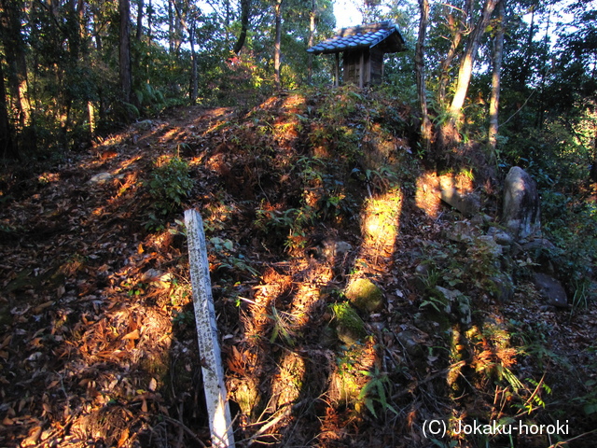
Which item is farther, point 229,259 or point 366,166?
point 366,166

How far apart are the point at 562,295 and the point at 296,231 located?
5068 mm

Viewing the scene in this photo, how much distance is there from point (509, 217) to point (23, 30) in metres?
12.6

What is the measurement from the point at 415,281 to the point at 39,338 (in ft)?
16.3

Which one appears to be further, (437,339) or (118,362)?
(437,339)

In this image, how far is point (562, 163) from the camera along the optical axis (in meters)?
10.0

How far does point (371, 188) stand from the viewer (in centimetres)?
684

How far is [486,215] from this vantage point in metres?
7.37

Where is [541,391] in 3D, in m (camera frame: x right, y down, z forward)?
(2.91, 2.01, 3.94)

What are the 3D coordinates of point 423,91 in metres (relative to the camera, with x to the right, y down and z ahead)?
(3.11, -3.29, 8.13)

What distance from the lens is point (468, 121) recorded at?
924 centimetres

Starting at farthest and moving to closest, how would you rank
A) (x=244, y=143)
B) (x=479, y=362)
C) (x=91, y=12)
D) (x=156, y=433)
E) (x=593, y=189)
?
(x=91, y=12), (x=593, y=189), (x=244, y=143), (x=479, y=362), (x=156, y=433)

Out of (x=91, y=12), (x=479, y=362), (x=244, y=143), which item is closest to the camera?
(x=479, y=362)

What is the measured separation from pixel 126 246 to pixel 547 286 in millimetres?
7388

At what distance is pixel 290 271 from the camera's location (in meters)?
5.05

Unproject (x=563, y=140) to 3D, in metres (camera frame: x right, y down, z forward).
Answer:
(8.40, -2.64, 10.39)

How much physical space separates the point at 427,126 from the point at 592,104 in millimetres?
9164

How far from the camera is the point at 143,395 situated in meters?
3.45

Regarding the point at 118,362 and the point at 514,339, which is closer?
the point at 118,362

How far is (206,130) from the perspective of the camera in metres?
8.53

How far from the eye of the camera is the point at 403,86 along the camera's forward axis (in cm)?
1290

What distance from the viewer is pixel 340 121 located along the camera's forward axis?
303 inches

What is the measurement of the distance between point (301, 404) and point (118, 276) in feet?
9.59
